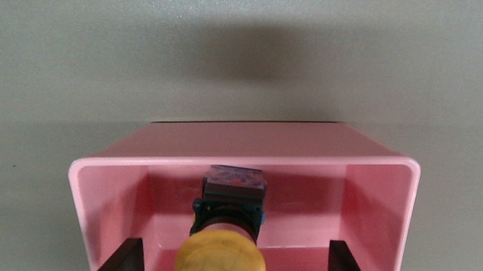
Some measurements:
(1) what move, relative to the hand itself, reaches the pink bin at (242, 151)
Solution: Your fingertips get to the pink bin at (242, 151) if you move the hand 0.3 cm to the right, 5.4 cm up and 1.9 cm back.
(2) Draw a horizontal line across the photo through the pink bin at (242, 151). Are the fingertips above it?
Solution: No.
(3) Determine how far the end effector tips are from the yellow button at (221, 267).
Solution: Measured from the fingertips, the yellow button at (221, 267) is 3.5 cm away.
